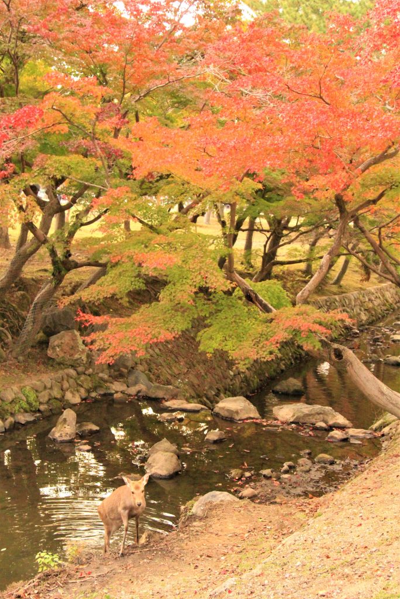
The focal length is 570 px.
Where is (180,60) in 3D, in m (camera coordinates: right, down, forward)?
(-0.59, -7.43, 17.58)

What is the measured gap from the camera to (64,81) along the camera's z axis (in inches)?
519

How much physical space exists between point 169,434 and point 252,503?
4.72m

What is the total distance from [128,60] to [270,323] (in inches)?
309

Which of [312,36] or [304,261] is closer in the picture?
[312,36]

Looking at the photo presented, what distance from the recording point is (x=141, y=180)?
16624 mm

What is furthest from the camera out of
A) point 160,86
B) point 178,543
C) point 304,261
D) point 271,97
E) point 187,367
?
point 304,261

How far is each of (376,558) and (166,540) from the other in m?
3.95

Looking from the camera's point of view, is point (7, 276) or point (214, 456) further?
point (7, 276)

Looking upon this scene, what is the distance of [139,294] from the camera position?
23.1 metres

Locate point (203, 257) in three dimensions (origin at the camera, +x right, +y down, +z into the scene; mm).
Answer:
(76, -1000, 13289)

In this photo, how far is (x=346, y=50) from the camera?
13.8 metres

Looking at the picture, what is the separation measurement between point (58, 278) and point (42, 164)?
3.73m

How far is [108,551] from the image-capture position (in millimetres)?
8796

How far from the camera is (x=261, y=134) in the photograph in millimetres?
12188

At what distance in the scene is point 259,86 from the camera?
1274 centimetres

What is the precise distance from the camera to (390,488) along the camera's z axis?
31.1ft

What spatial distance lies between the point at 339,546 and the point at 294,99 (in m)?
9.09

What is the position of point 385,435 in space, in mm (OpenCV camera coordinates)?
(4866, 3570, 14862)

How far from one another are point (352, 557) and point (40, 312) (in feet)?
44.0

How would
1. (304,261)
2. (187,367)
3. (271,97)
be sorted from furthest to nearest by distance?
(304,261) → (187,367) → (271,97)

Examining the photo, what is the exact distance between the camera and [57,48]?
48.3ft

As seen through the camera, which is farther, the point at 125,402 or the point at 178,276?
the point at 125,402
